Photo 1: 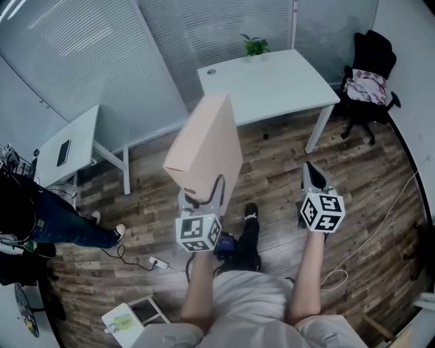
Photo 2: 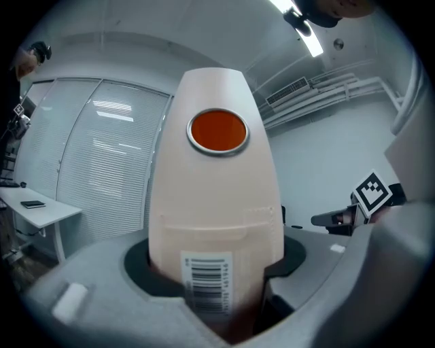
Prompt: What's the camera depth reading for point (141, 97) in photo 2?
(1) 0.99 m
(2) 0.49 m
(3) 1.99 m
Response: 1

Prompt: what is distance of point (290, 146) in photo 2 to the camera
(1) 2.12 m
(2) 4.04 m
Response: 1

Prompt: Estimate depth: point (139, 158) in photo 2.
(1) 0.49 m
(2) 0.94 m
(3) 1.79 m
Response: 2

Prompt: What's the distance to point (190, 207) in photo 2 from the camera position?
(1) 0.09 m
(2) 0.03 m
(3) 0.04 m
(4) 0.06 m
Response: 4

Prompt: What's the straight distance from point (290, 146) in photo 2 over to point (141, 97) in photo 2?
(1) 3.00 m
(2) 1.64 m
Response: 1

